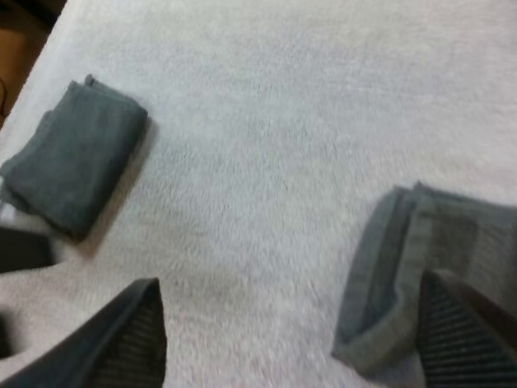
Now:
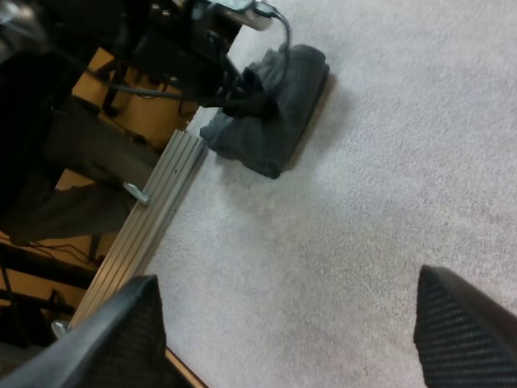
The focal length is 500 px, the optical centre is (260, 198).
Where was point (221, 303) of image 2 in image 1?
out of view
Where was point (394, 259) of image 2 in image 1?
[218, 347]
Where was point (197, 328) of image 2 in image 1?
out of view
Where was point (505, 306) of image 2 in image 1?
out of view
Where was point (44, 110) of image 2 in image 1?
out of view
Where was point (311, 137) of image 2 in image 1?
[123, 190]
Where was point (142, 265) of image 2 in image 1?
out of view
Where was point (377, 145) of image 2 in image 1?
[196, 206]
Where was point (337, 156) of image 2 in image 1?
[153, 216]
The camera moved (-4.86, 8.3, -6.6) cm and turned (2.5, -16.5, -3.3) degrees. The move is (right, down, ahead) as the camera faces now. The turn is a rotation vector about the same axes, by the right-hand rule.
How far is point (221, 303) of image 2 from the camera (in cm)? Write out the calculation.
Match in image 1: out of view, so can't triangulate
Depth: about 58.8 cm
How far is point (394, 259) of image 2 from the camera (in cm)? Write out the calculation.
Match in image 1: (218, 347)
Lens distortion: small
Without the rotation = (218, 347) rotated by (-2.5, 16.5, 3.3) degrees = (354, 375)
Disparity in y = 375 - 259 = 116 px
Pixels from centre = 375 - 198 = 177 px
Depth = (focal length * move down - pixels from centre * move ahead) / disparity = (500 * 8.3 - 177 * (-6.6)) / 116 = (4150 - (-1168.2)) / 116 = 5318.2 / 116 = 45.8 cm
